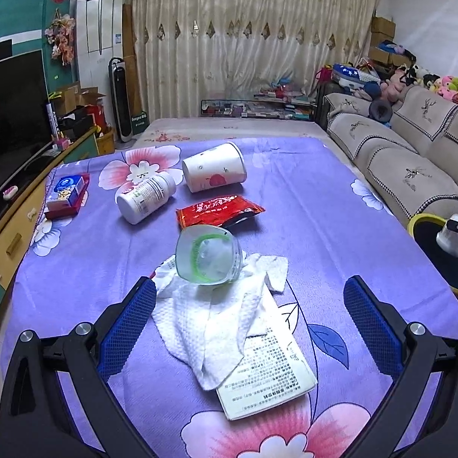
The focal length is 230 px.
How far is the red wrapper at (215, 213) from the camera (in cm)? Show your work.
Actual size ≈ 10.3 cm
Endpoints: (179, 224), (253, 203)
Size in the image = sqrt((253 - 179)^2 + (224 - 203)^2) = 77 px
Depth = focal length * actual size / size in the image = 230 * 10.3 / 77 = 30.8 cm
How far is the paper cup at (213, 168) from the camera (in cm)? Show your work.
Actual size ≈ 6.0 cm
Endpoints: (209, 149), (218, 186)
Size in the image = sqrt((218 - 209)^2 + (186 - 149)^2) = 38 px
Depth = focal length * actual size / size in the image = 230 * 6.0 / 38 = 36.3 cm
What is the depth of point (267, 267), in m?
0.261
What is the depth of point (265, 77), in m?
2.464
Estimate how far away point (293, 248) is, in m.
0.286
